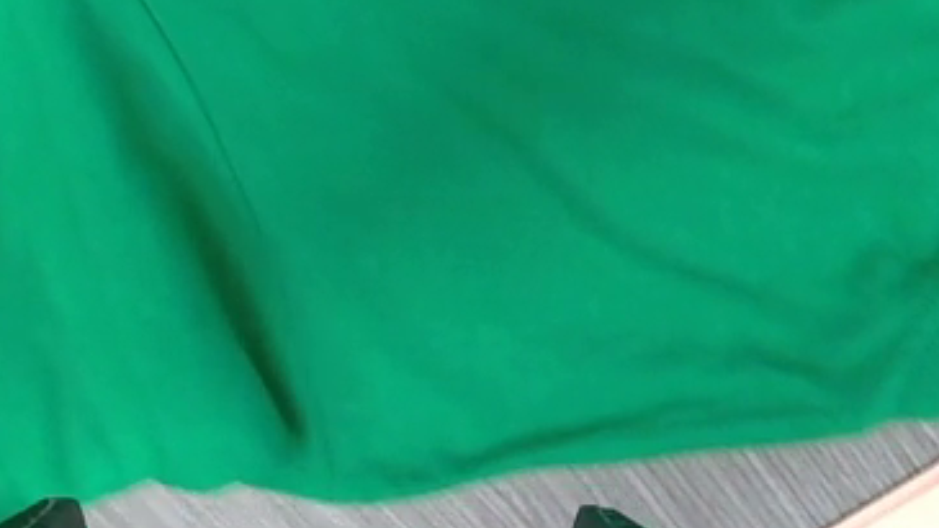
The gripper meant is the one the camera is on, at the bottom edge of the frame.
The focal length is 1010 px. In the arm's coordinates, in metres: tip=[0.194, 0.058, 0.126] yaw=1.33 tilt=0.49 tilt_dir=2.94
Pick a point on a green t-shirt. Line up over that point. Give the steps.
Green t-shirt: pixel (340, 142)
Spot straight below the gripper: (340, 308)
Error right in the image ≈ 0.000 m
Error up in the image ≈ 0.040 m
Image right, in the arm's axes = (cos(yaw), sin(yaw)) = (cos(1.33), sin(1.33)) = (0.238, 0.971)
Image up, in the arm's axes = (-sin(yaw), cos(yaw)) = (-0.971, 0.238)
Move = error right × image right + error up × image up = 0.000 × (0.238, 0.971) + 0.040 × (-0.971, 0.238) = (-0.039, 0.010) m
Goal = tip + move = (0.194, 0.058) + (-0.039, 0.010) = (0.155, 0.068) m
Distance to move = √((-0.039)² + 0.010²) = 0.040 m
Lined up before the move (within 0.02 m)? 0.040 ≥ 0.02, so no
